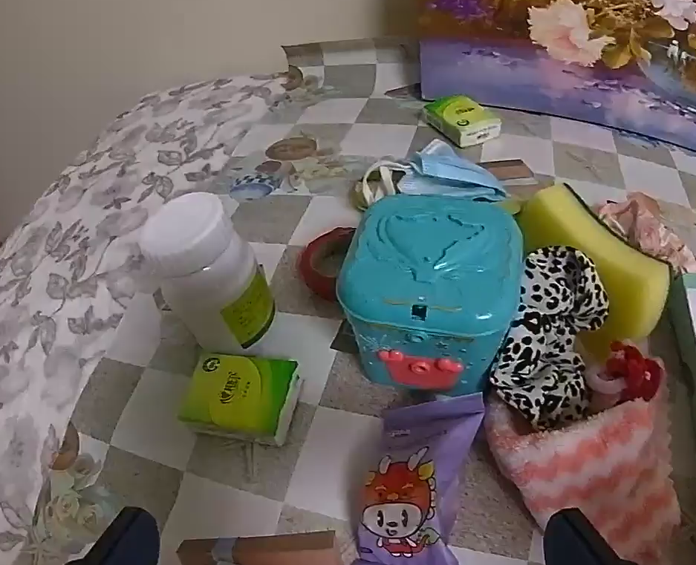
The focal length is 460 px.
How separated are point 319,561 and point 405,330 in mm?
125

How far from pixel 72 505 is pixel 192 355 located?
0.443 feet

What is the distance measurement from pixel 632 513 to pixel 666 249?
192 mm

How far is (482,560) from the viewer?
18.5 cm

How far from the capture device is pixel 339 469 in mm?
230

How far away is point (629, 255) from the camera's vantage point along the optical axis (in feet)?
0.678

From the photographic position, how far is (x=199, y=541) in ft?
0.695

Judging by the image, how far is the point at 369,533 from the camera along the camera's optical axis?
7.27 inches

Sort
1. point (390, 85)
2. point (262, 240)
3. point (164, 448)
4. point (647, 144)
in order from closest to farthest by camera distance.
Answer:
point (164, 448), point (262, 240), point (647, 144), point (390, 85)

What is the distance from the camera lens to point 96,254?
1.315 feet

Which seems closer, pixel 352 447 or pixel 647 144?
pixel 352 447

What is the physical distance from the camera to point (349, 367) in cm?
27.1

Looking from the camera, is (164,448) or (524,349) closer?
(524,349)

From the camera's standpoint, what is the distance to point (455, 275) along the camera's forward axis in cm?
19.4

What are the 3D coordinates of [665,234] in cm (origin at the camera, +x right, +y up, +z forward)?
(22.6, 4.8, 27.2)

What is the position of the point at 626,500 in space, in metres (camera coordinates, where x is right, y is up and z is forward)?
(0.126, -0.090, 0.159)

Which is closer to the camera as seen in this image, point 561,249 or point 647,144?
point 561,249

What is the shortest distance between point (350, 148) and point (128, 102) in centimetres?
52.1

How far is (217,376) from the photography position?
0.254m

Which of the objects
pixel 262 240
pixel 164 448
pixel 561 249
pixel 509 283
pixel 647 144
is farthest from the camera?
pixel 647 144

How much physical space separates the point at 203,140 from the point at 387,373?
39.0cm

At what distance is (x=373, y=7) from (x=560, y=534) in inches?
23.19

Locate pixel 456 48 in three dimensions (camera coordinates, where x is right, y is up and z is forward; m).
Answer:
(0.110, 0.251, 0.426)
